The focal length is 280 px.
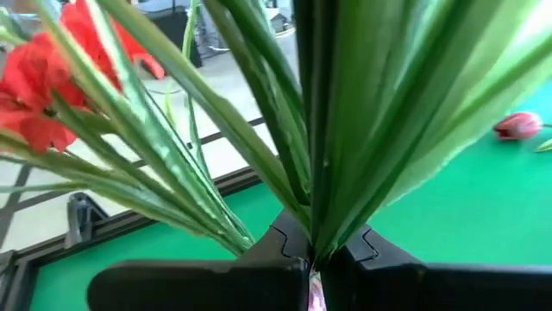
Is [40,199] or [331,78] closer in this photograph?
[331,78]

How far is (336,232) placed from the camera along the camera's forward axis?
0.236ft

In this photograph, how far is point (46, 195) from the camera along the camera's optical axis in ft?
5.251

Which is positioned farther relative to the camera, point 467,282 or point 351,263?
point 351,263

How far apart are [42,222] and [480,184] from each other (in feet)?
6.203

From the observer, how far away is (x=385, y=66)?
6.3cm

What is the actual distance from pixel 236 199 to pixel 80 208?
0.170 meters

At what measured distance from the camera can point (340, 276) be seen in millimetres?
68

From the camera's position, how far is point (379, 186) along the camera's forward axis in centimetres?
7.5

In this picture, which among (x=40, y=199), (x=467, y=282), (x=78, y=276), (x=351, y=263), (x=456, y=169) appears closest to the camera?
(x=467, y=282)

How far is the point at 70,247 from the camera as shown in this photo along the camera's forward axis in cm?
29.2

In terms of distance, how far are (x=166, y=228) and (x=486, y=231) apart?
329mm

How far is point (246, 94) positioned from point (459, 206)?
6.502 ft

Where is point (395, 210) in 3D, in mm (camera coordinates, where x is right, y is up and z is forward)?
(125, -55, 297)

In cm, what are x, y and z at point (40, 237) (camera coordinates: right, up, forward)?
(-119.3, -39.5, 138.7)

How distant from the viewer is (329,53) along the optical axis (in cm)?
6.1

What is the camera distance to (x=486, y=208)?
0.937 feet

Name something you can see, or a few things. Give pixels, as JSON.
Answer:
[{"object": "red heads", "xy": [43, 86]}]
